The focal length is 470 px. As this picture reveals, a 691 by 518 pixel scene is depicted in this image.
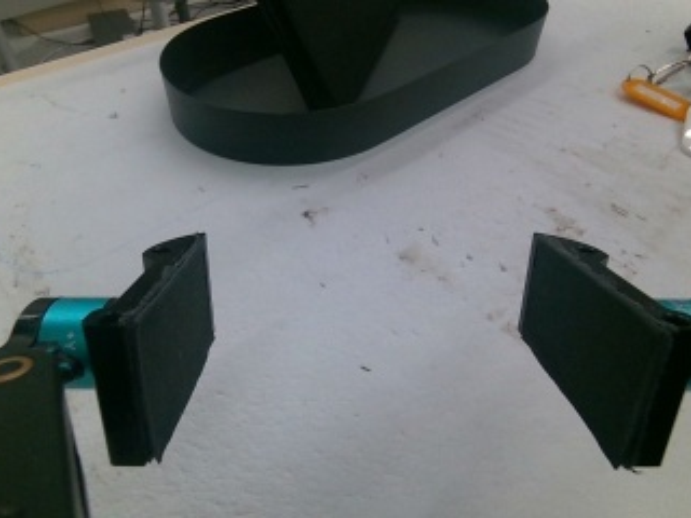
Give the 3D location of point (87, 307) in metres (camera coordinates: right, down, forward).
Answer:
(-0.044, 0.008, 0.077)

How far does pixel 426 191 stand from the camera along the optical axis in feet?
0.769

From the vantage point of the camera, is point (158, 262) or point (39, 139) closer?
point (158, 262)

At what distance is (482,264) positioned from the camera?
0.654ft

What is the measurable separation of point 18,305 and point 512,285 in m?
0.197

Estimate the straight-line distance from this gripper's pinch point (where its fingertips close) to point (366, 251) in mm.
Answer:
91

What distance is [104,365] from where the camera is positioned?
0.229 ft

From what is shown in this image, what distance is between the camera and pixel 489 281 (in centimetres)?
19.3

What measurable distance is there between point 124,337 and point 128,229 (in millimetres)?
160

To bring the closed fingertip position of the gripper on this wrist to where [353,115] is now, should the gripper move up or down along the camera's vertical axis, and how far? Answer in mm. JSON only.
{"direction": "up", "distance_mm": 80}

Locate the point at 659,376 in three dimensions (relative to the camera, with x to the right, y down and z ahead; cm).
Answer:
(4.6, 1.7, 7.1)

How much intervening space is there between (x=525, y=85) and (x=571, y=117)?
0.046 m

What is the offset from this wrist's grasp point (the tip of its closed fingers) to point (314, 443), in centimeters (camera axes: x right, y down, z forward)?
(-1.5, 5.0, 3.1)

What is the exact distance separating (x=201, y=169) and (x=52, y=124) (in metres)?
0.113

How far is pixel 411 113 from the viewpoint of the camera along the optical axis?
0.267 metres

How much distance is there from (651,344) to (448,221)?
0.495 feet

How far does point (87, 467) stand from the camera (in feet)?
0.442

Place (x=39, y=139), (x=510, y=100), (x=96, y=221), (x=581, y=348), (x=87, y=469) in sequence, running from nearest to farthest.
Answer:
(x=581, y=348)
(x=87, y=469)
(x=96, y=221)
(x=39, y=139)
(x=510, y=100)

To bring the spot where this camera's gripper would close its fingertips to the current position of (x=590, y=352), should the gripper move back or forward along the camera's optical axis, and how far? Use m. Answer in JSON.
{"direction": "back", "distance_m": 0.029}

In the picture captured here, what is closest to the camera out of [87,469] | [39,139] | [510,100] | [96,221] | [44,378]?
[44,378]

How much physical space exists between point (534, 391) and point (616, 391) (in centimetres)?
8.5

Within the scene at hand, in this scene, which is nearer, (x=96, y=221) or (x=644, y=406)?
(x=644, y=406)

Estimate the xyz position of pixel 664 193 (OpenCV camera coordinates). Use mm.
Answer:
(156, -32, 236)

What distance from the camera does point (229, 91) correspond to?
30.5cm

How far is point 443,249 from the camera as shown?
0.676ft

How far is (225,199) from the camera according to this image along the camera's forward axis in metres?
0.228

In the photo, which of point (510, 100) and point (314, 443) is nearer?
point (314, 443)
